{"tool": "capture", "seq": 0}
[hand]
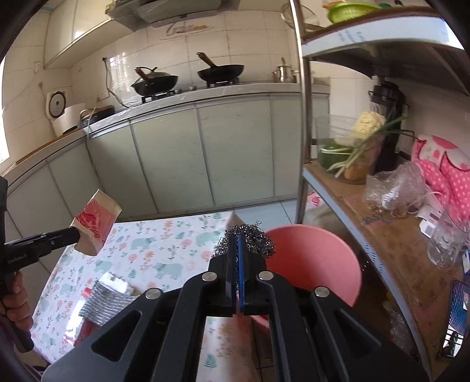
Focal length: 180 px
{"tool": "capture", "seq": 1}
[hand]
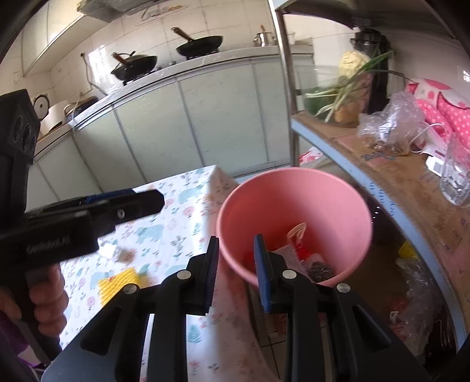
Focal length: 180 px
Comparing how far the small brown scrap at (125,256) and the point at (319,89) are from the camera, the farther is the point at (319,89).
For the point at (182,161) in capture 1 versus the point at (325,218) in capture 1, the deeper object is the point at (182,161) in capture 1.
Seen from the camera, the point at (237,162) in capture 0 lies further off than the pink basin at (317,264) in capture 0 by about 0.683 meters.
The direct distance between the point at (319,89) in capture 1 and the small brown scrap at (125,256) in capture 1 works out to 0.544 meters.
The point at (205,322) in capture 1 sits 0.149 meters from the camera.
